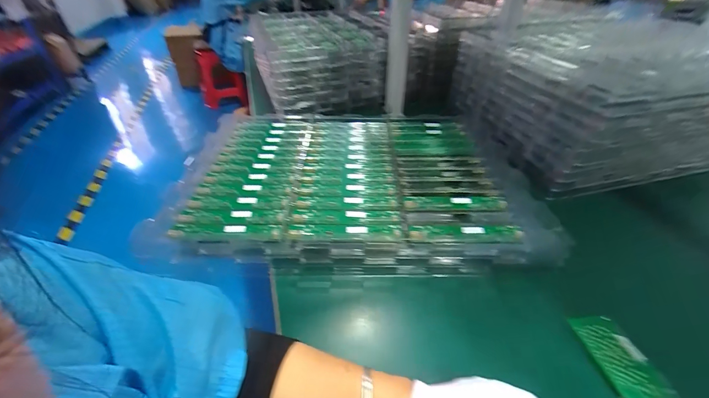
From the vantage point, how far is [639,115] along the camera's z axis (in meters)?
0.511

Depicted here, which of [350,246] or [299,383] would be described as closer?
[299,383]

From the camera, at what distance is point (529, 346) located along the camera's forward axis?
0.425 meters

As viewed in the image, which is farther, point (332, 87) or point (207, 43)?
point (207, 43)

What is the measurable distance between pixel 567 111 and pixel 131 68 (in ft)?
3.091

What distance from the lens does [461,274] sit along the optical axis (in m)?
0.492

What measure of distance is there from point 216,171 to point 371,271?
37.6 cm

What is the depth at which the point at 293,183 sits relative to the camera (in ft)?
1.946

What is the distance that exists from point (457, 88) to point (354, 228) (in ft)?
1.834

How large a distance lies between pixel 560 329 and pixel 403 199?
292 mm

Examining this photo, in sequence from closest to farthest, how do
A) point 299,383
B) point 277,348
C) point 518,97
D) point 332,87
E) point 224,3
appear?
point 299,383
point 277,348
point 518,97
point 332,87
point 224,3

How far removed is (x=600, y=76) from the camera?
25.56 inches

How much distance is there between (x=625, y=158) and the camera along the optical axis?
0.589 meters

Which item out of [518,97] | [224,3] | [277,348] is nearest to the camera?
[277,348]

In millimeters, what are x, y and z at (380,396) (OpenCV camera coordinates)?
(26, 195, 309)

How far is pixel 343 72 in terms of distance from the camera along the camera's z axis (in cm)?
87.0

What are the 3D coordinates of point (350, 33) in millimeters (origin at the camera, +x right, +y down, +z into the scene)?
(-11, -533, 1006)

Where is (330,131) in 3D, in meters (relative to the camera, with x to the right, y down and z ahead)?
(-0.058, -0.165, 0.761)

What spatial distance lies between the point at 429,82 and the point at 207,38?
2172 mm

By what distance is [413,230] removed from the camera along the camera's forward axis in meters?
0.494

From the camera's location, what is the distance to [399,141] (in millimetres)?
700

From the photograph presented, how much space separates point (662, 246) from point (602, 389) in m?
0.428

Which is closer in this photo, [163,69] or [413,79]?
[163,69]
